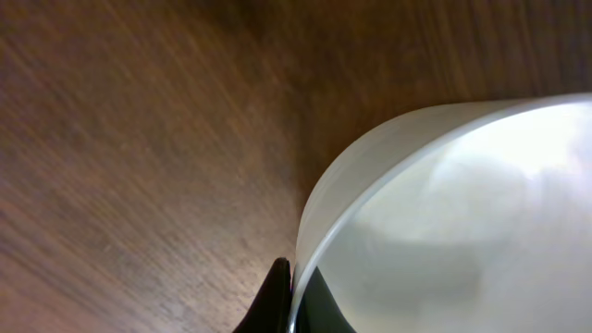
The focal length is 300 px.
[request] Would you say the surface at <272, 249> lies more than 0.2 meters from where the camera is? True or false?
[reply] False
[request] How much distance separates the camera from the surface at <549, 33> in meters? Number only.
[reply] 0.097
[request] Kindly provide the distance between the surface at <471, 275> and the surface at <272, 249>. [meters] Number only.
[reply] 0.088
[request] The surface at <226, 117> and the surface at <471, 275>: which one is nearer to the camera?
[reply] surface at <226, 117>
[request] Depth-wise, the surface at <383, 15> or the surface at <26, 254>: which comes first?
[reply] surface at <383, 15>
[request] Tell me the distance between the camera and the surface at <451, 248>. [meters] Number only.
[reply] 0.128
